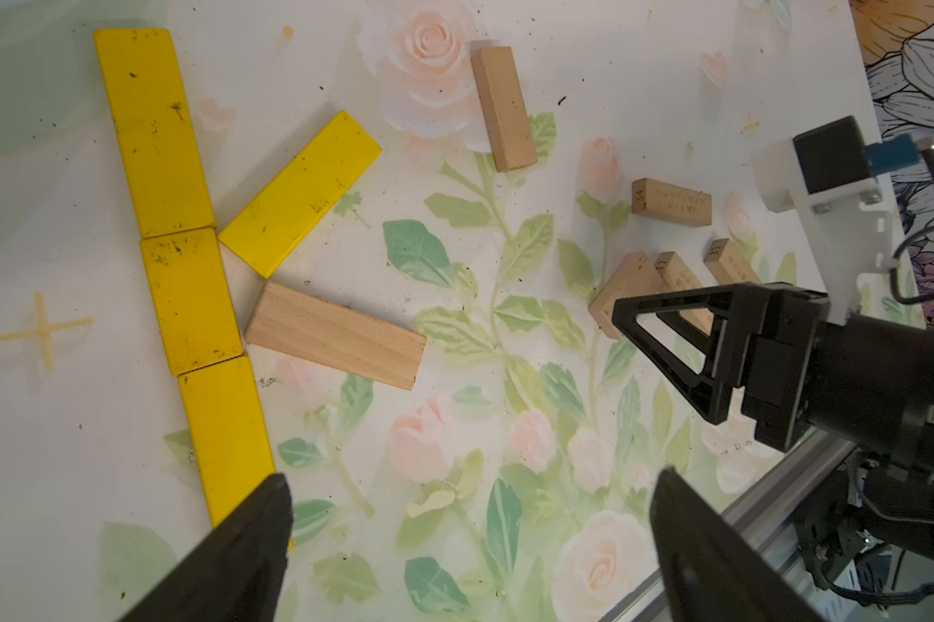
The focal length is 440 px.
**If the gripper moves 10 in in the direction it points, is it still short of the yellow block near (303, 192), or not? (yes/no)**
No.

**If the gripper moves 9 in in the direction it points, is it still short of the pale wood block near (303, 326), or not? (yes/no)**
No.

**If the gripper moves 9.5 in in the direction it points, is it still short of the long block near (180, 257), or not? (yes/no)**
No.

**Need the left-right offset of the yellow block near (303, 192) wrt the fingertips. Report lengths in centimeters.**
Just about 8.9 cm left.

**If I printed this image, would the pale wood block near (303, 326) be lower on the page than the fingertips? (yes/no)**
No.

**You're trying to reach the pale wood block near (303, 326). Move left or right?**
Pretty sure it's left.

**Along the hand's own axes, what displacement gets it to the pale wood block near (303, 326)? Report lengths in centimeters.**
Shift 8.7 cm left, 4.5 cm down and 12.1 cm forward.

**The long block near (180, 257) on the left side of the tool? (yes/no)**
Yes.

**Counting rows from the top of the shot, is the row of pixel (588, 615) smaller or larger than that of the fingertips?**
The row number is larger for pixel (588, 615).

